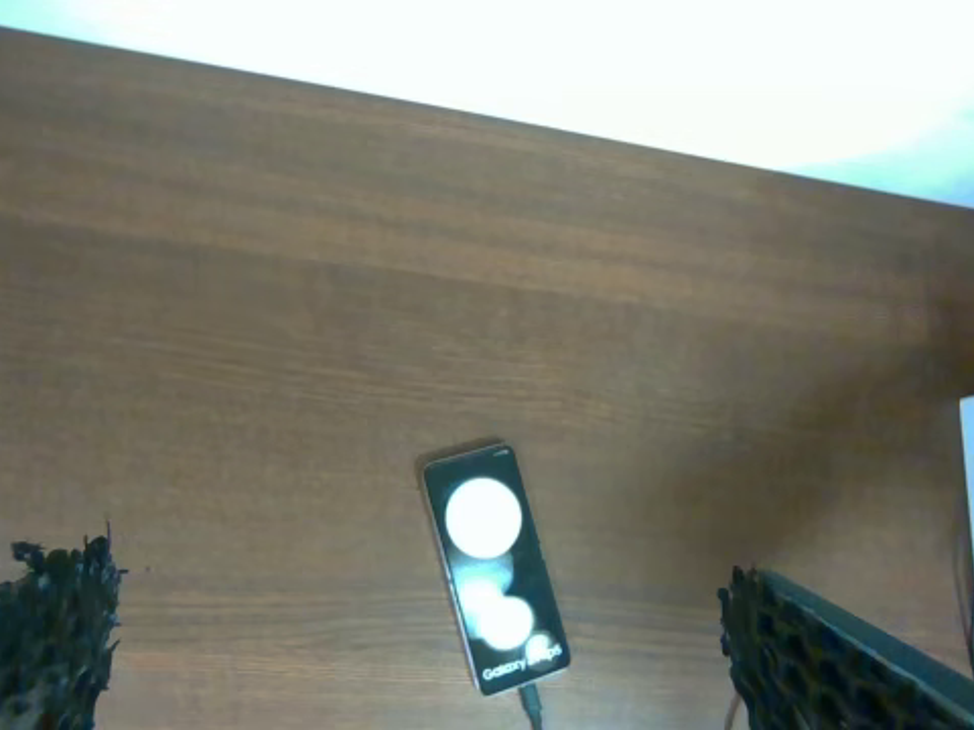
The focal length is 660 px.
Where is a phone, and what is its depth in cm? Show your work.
Position in the image: (494, 560)
Edges: (462, 453), (526, 681)
Apparent size = √((526 - 462)² + (681 - 453)²) = 237 px
Actual size ≈ 16.5 cm
Distance = focal length × actual size / apparent size = 660 × 16.5 / 237 = 45.9 cm
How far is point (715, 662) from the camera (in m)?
0.494
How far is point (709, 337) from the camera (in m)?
0.551
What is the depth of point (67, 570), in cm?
8.4
